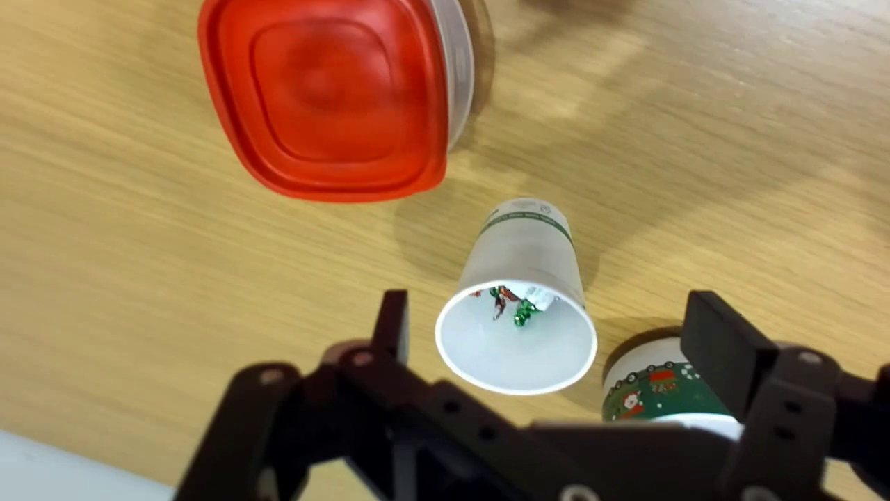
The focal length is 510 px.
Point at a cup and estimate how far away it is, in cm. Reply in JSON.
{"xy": [530, 359], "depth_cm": 31.5}
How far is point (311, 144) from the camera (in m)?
0.255
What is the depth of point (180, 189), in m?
0.400
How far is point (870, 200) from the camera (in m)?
0.307
